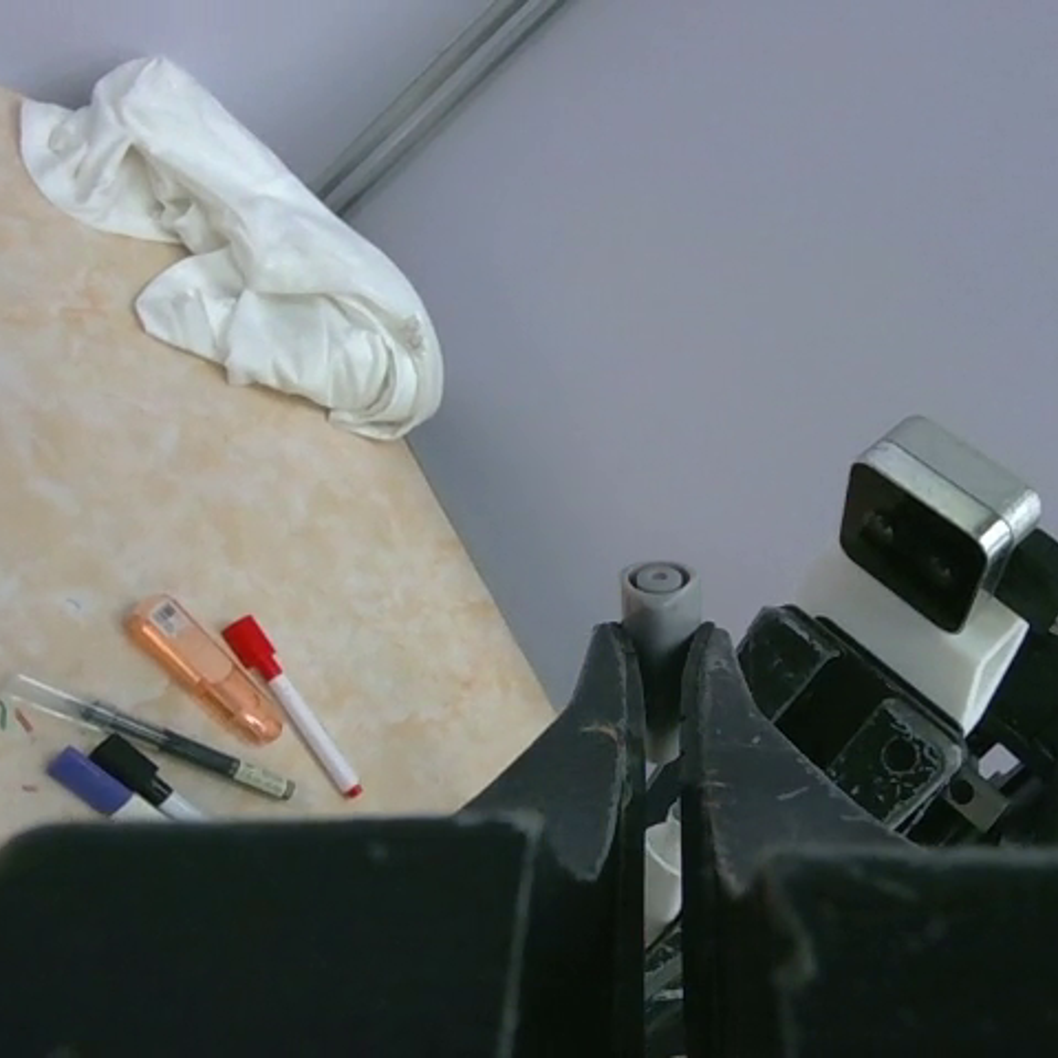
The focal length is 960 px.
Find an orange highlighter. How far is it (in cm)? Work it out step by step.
Location: (203, 668)
Edges: (138, 604), (276, 737)
Size in pixels = √((276 − 138)² + (737 − 604)²) = 192 px
Physical size ≈ 8.6 cm
Depth = focal length × physical size ÷ size in pixels = 960 × 8.6 ÷ 192 = 43.0 cm
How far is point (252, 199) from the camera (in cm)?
62.2
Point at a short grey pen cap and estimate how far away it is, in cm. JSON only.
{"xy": [660, 602], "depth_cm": 13.7}
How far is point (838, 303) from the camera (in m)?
0.675
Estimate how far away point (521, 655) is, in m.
0.682
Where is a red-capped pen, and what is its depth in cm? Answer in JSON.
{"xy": [289, 702], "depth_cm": 46.8}
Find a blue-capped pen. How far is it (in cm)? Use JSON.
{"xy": [89, 779], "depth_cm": 36.1}
